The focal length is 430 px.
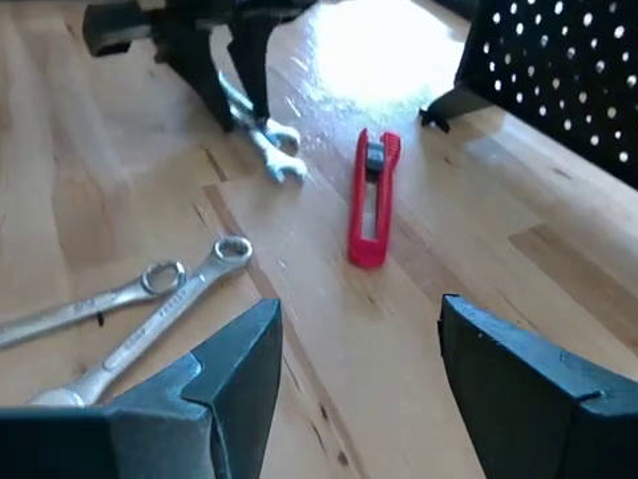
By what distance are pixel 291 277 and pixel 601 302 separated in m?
0.20

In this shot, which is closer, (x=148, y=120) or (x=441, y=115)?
(x=148, y=120)

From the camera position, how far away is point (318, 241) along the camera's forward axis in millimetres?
276

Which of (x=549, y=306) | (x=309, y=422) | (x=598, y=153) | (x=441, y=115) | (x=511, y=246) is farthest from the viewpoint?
(x=441, y=115)

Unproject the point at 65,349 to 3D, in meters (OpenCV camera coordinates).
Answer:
(-0.120, 0.052, 0.204)

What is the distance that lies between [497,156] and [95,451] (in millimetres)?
393

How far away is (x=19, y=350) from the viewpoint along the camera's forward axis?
200 millimetres

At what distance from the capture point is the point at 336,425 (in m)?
0.19

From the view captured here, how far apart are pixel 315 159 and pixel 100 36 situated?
166 millimetres

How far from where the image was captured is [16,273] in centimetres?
23.1

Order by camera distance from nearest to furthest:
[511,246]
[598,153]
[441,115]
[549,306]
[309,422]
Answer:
1. [309,422]
2. [549,306]
3. [511,246]
4. [598,153]
5. [441,115]

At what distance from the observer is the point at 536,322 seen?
0.25m

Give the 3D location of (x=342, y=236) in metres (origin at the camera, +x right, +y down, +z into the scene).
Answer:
(0.015, -0.002, 0.281)

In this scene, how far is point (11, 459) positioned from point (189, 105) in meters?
0.37

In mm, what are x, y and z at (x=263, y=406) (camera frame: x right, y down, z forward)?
(-11, 33, 85)

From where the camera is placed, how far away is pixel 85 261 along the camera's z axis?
0.24 meters

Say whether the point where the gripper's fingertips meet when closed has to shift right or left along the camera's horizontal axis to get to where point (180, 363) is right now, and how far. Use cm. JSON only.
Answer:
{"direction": "left", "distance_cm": 3.4}

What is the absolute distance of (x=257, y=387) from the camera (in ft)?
0.26

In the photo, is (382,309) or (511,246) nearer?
(382,309)

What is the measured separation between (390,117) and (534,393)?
0.36 m

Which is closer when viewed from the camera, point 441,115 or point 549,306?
point 549,306

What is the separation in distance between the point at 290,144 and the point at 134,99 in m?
0.14

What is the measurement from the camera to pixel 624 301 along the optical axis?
27.0 centimetres

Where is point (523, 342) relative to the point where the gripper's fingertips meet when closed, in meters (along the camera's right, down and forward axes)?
(0.025, 0.000, -0.032)

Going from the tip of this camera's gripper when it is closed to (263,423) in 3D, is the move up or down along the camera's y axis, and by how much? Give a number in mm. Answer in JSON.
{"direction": "down", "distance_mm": 18}

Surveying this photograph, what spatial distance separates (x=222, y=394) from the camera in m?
0.06

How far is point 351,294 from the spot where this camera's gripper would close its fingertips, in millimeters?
139
